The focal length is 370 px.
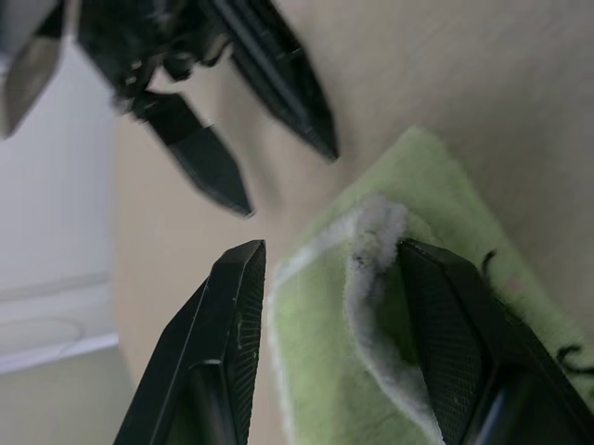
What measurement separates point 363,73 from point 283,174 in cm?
7.6

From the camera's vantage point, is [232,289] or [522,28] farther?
[522,28]

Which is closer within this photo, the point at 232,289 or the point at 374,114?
the point at 232,289

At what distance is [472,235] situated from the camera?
0.109m

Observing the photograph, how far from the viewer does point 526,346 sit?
0.061 m

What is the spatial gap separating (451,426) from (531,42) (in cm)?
11.5

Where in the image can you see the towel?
(325, 370)

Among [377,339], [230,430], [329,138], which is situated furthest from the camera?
[329,138]

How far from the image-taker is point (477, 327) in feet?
0.203

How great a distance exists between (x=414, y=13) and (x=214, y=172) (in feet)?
0.376

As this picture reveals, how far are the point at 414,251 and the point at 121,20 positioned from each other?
0.416 feet

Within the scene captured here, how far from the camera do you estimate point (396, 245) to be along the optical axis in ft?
0.331

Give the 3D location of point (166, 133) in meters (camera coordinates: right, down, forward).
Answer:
(-0.064, -0.045, 0.179)

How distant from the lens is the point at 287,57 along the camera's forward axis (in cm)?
11.9

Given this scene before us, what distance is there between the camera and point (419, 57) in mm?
143

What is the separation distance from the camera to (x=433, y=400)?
0.258 ft

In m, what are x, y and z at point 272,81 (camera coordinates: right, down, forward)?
(-0.008, -0.047, 0.120)

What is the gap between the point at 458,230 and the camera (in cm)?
11.0
